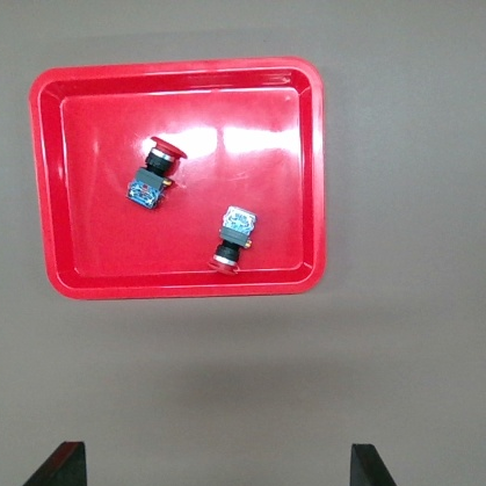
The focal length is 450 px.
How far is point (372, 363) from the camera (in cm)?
57.3
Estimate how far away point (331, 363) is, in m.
0.575
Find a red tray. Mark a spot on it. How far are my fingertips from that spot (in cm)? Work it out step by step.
Where the fingertips would meet: pixel (220, 453), depth ≈ 16.4 cm
Red tray: pixel (243, 116), depth ≈ 53.1 cm
Ahead = object depth - fingertip depth = 53.1 - 16.4 = 36.7 cm
Right of the fingertips ≈ 0.4 cm
Down from the fingertips ≈ -26.0 cm
Total distance = √(ahead² + right² + down²) = √(36.7² + 0.4² + (-26.0)²) = 45.0 cm
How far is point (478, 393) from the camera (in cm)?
57.6
